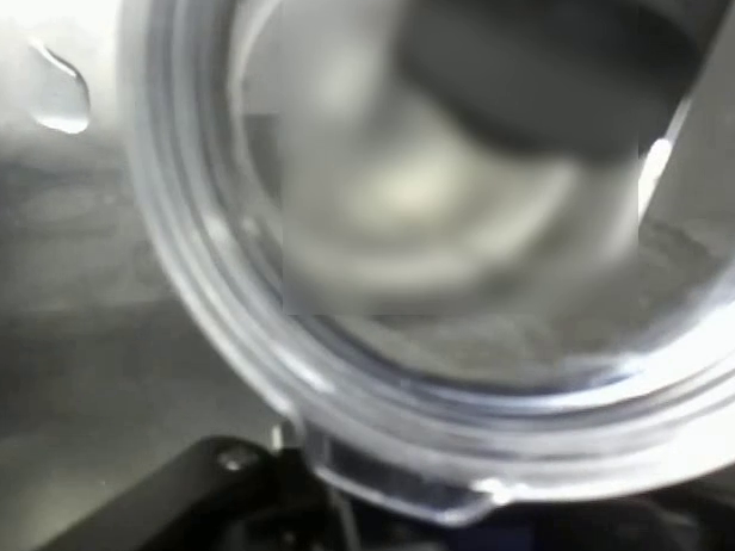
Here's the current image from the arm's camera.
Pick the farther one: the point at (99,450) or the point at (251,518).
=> point at (99,450)
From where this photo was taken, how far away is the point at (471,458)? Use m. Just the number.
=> 0.101
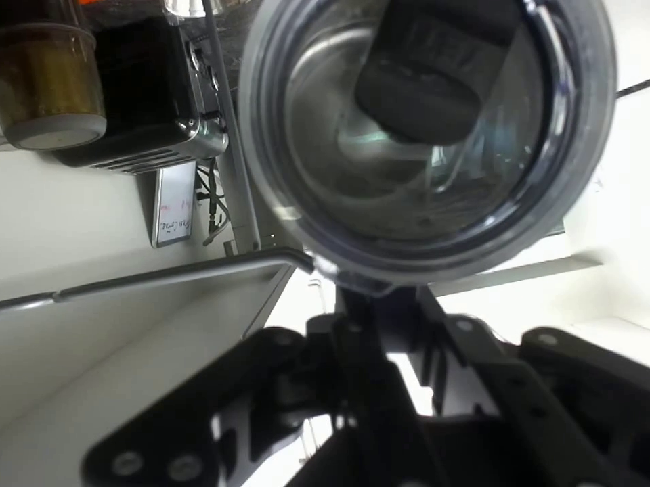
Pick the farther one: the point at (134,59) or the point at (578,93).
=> point at (134,59)
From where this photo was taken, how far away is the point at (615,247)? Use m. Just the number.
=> 3.776
